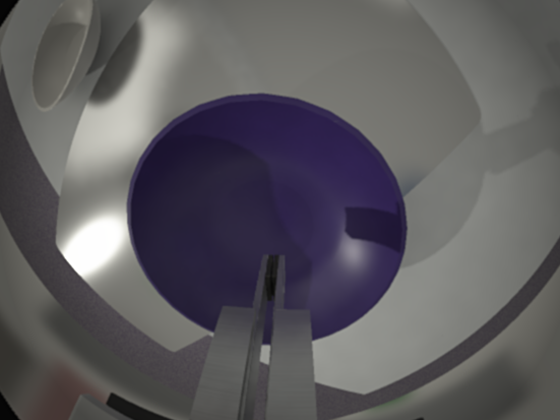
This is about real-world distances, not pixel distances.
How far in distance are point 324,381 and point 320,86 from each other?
0.373m

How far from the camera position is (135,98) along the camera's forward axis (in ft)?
0.380

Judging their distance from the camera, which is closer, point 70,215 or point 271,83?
point 271,83

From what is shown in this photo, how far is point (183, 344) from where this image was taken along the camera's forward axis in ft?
0.743

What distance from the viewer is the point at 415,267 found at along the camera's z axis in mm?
157

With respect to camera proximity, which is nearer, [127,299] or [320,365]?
[127,299]

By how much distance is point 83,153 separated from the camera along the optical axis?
5.24 inches

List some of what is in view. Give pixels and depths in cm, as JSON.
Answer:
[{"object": "bowl", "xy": [266, 202], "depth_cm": 13.7}]

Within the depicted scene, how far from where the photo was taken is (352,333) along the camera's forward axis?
7.66 inches

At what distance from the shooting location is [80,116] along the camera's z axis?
0.121 metres

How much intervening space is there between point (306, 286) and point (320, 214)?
0.187 ft

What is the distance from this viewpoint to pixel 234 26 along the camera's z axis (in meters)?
0.097

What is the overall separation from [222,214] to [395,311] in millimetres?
192

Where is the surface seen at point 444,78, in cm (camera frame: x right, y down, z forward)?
(11.3, -9.2, 9.6)

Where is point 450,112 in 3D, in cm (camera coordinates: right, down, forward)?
(12.0, -7.0, 10.5)

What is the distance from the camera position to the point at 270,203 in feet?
0.449

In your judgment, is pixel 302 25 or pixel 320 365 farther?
pixel 320 365

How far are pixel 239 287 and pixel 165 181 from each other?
0.314 feet
